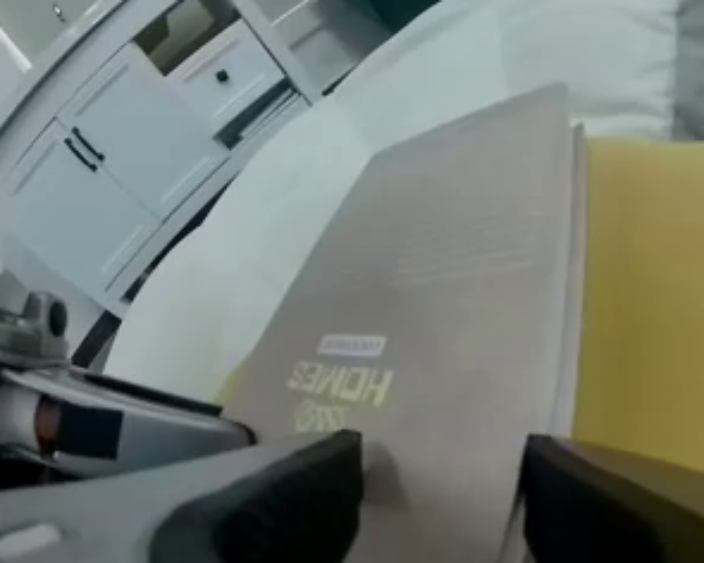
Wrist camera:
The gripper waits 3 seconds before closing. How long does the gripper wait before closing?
The gripper waits 3 seconds before closing.
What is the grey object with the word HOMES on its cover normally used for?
It is normally used for reading or looking through its pages.
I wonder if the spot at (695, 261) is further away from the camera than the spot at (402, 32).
no
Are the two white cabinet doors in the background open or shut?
The two white cabinet doors are shut.
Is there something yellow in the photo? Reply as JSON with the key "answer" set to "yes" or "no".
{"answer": "yes"}
